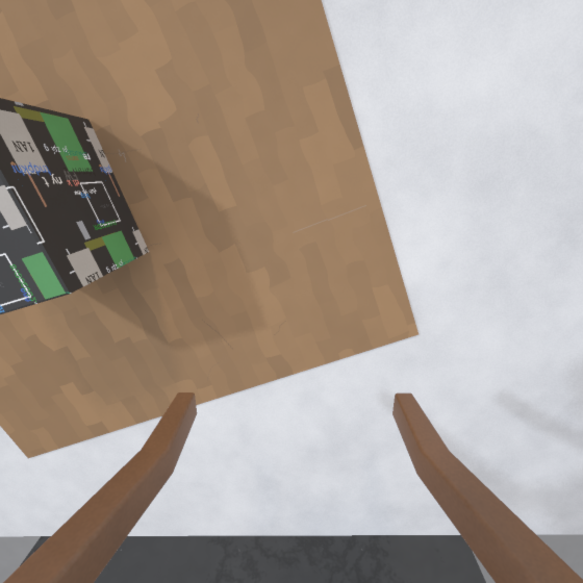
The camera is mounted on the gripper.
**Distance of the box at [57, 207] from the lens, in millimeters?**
125 millimeters.

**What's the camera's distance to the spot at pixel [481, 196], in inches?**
6.7 inches.

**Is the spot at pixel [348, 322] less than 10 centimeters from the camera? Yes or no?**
No.

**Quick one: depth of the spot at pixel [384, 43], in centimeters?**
14.8 centimeters.

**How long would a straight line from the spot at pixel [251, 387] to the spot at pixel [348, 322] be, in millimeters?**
76 millimeters.

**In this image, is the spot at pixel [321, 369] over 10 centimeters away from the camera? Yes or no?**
Yes.

